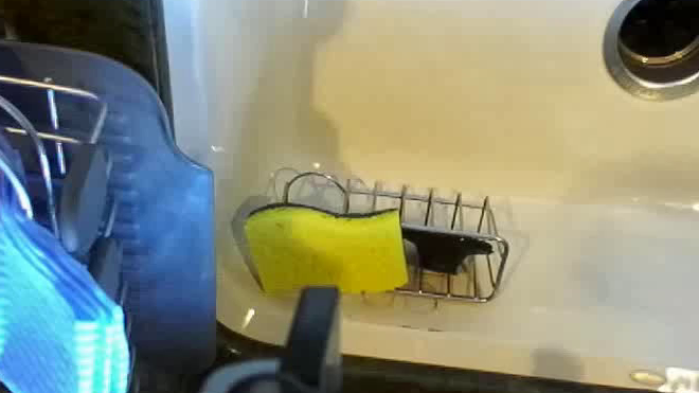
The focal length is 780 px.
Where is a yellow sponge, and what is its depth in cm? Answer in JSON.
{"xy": [316, 247], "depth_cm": 58.5}
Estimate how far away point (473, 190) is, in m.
0.748
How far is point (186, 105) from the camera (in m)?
0.484
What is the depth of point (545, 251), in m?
0.712
